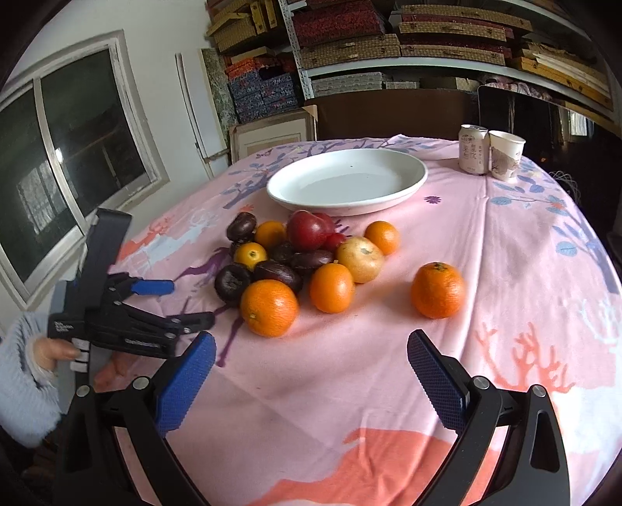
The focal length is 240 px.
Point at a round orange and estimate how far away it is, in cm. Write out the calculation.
Pixel: (268, 304)
Opposite edges: (245, 290), (291, 324)
Apparent span = √((291 - 245)² + (324 - 290)²) = 57 px
True span ≈ 4.5 cm
Depth = focal length × true span / apparent span = 240 × 4.5 / 57 = 18.9 cm
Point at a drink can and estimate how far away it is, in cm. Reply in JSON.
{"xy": [474, 137], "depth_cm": 31.2}
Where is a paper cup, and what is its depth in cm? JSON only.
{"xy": [502, 169], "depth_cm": 30.4}
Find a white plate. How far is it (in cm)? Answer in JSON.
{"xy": [348, 181], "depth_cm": 39.2}
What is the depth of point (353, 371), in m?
0.156
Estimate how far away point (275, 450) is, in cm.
11.8
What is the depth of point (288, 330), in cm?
19.6
